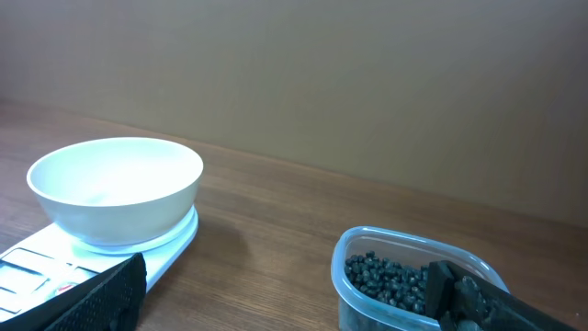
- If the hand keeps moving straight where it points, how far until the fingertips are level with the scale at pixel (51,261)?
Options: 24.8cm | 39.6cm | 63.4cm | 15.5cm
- 15.5cm
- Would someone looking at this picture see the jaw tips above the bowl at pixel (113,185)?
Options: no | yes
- no
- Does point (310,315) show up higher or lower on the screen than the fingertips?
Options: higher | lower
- lower
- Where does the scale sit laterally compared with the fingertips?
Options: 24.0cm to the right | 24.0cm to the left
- 24.0cm to the left
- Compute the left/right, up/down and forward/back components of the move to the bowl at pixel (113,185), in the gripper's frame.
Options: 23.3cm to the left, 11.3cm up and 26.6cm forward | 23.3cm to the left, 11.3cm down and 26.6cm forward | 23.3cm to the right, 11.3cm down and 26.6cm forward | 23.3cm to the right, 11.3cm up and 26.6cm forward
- 23.3cm to the left, 11.3cm down and 26.6cm forward
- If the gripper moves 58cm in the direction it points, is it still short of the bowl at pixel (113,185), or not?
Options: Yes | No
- No
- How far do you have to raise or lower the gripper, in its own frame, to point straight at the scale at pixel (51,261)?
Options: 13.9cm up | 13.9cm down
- 13.9cm down
